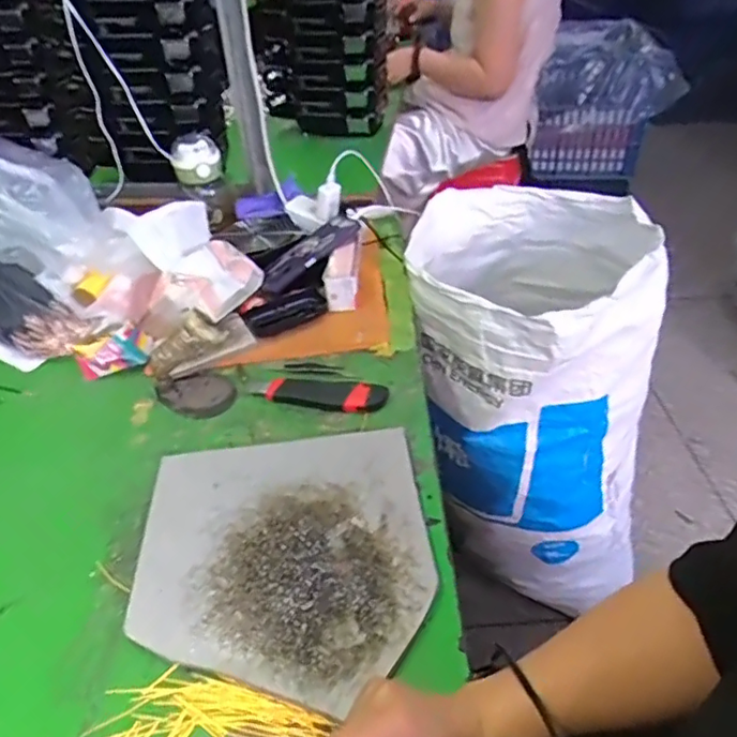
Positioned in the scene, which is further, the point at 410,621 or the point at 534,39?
the point at 534,39

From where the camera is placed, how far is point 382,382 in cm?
74.4

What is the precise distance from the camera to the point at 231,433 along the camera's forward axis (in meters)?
0.694

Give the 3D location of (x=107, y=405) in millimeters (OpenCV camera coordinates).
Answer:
(-316, 45, 749)

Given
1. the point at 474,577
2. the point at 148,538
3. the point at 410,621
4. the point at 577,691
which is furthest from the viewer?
the point at 474,577

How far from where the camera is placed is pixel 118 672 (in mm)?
486

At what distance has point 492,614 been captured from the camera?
1271mm

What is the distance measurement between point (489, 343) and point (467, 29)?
1593 mm

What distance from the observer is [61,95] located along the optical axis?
1.263 metres

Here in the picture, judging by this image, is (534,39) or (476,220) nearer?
(476,220)

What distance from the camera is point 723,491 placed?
1.467m

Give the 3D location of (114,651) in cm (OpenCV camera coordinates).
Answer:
(-20.5, 22.9, 49.9)

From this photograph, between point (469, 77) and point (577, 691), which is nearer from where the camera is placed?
point (577, 691)

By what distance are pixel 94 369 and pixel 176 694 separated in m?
0.440

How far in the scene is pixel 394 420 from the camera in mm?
685

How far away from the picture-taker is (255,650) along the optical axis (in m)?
0.477

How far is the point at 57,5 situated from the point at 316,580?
113.8 cm

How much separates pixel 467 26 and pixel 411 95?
10.53 inches

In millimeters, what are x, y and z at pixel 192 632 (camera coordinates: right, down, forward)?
(-140, 210, 493)

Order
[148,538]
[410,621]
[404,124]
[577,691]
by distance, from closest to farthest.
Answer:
[577,691], [410,621], [148,538], [404,124]

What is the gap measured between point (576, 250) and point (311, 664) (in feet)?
2.586

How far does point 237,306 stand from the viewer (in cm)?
88.3

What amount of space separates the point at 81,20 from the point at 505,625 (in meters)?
1.400
